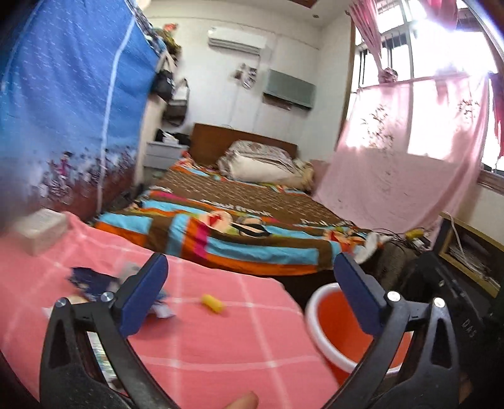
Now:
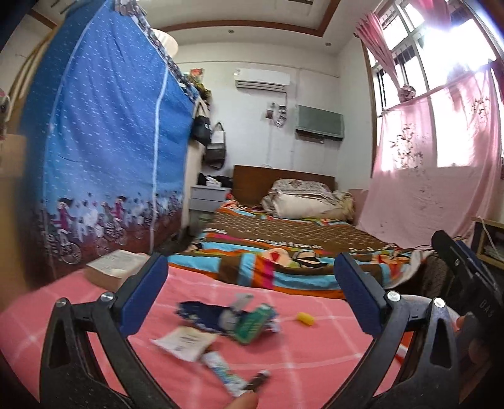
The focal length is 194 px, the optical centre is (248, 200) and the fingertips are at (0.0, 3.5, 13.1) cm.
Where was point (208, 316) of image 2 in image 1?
[98, 286]
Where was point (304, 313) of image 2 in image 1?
[210, 295]
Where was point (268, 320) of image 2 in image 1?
[157, 301]
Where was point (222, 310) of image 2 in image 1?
[110, 282]
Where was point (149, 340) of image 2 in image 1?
[41, 307]
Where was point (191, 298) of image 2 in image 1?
[96, 263]
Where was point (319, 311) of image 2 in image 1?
[236, 294]
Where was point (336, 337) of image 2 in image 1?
[248, 333]
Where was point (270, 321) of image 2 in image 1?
[159, 302]
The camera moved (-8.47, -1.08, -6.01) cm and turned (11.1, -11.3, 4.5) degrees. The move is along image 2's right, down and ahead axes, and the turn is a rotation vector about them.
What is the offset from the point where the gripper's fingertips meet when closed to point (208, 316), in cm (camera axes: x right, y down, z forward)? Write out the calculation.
In image 1: (98, 286)
Lens distortion: too large to triangulate
Depth by eye ~ 23.4 cm
Right of the camera ~ -5.6 cm
Down from the camera ~ 16.3 cm
Offset = (right, down, depth) - fingertips = (-5.6, 16.3, 23.4) - (0.0, 3.5, 13.1) = (-5.6, 12.8, 10.3) cm
Between the fingers? no
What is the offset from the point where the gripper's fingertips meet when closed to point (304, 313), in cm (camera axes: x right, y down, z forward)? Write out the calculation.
In image 1: (210, 295)
Lens distortion: too large to triangulate
Depth by eye ~ 26.8 cm
Right of the camera ~ 9.1 cm
Down from the camera ~ 18.3 cm
Offset = (right, down, depth) - fingertips = (9.1, 18.3, 26.8) - (0.0, 3.5, 13.1) = (9.1, 14.8, 13.7) cm
Between the fingers? no
